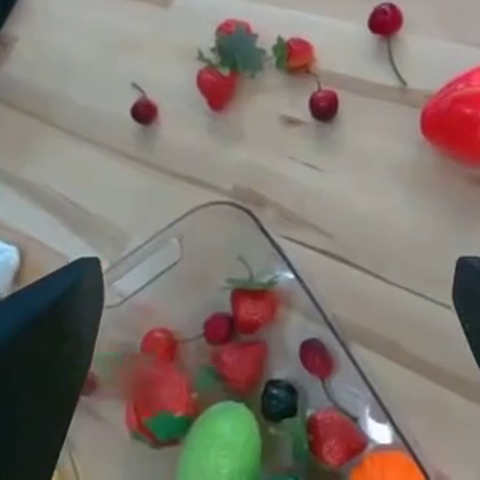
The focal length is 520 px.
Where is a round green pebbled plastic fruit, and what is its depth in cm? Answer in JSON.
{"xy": [220, 456], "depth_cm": 29.6}
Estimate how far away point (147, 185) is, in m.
0.43
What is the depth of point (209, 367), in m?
0.36
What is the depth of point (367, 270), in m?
0.34
